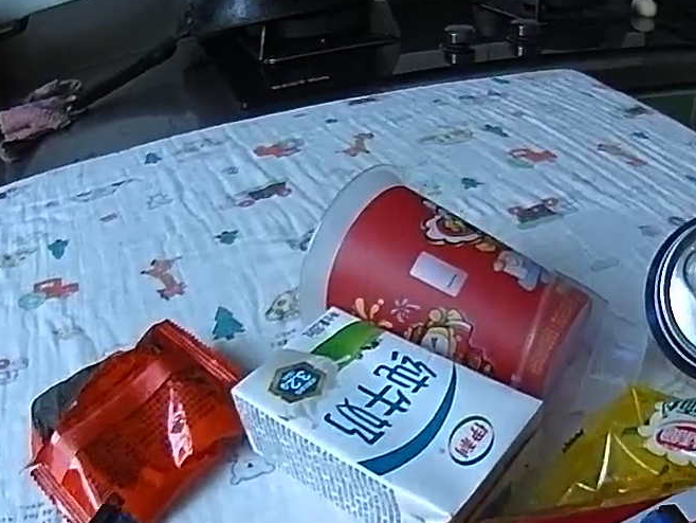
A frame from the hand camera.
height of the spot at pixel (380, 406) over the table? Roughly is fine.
It's 41 millimetres up.
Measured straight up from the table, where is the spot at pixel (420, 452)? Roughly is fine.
It's 40 millimetres up.
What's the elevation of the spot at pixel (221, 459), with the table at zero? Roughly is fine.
It's 0 millimetres up.
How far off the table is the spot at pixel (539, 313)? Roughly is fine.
Its height is 57 millimetres.
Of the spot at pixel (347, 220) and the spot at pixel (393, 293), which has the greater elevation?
The spot at pixel (347, 220) is higher.
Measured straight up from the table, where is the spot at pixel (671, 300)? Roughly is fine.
It's 86 millimetres up.
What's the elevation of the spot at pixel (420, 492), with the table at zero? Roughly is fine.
Its height is 40 millimetres.
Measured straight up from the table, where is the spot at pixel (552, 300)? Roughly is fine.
Its height is 60 millimetres.
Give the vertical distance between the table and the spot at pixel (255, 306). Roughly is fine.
Its height is 0 millimetres.
